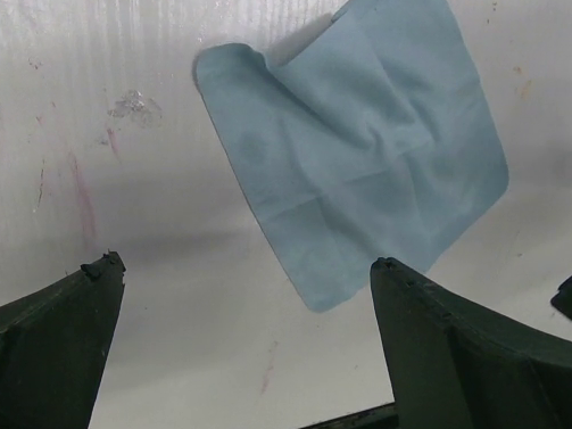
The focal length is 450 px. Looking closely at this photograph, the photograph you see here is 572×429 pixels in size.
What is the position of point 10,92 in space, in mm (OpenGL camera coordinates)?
(-88, 39, -138)

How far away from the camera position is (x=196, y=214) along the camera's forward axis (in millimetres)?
177

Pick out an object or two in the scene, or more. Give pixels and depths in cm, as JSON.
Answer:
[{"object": "soft creased blue cloth", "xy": [367, 149], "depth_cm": 19.8}]

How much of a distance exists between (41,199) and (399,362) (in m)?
0.13

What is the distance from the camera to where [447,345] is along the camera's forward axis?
0.300ft

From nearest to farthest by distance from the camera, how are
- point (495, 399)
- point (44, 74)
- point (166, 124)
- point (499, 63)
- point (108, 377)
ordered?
point (495, 399) → point (44, 74) → point (166, 124) → point (108, 377) → point (499, 63)

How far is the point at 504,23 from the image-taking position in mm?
206

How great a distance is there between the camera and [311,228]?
0.20 meters

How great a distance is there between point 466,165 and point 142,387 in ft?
0.61

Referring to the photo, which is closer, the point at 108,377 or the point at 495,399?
the point at 495,399

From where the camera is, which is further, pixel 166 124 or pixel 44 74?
pixel 166 124

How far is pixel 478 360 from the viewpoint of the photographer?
0.258 feet

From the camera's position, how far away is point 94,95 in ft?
0.49

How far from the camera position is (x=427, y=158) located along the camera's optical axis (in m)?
0.21

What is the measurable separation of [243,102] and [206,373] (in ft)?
0.40

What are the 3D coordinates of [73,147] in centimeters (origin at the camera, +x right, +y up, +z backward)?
(-7.4, 2.3, -15.1)

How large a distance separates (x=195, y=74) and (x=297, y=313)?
0.12 m

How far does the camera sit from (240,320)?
0.20 meters
